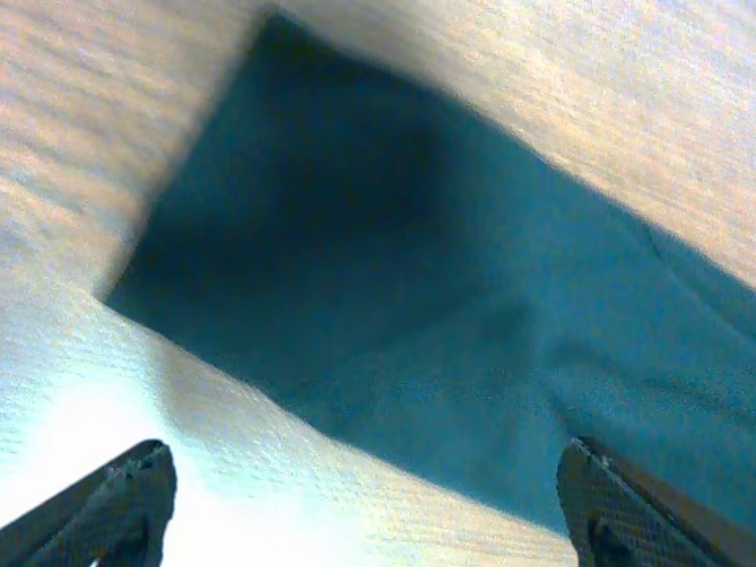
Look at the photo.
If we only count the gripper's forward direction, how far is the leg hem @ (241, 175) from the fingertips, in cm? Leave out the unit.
11.1

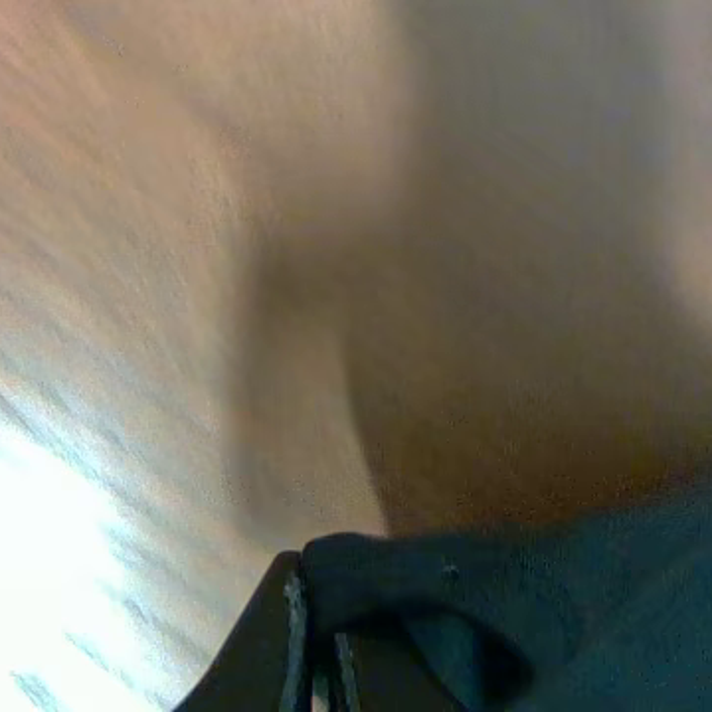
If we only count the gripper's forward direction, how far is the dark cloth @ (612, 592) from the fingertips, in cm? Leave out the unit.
4.9

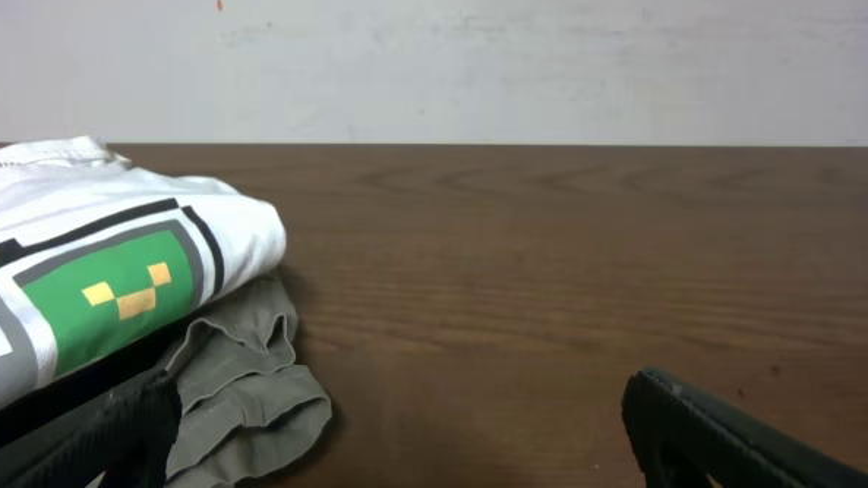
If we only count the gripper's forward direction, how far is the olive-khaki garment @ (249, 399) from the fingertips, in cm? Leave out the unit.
9.3

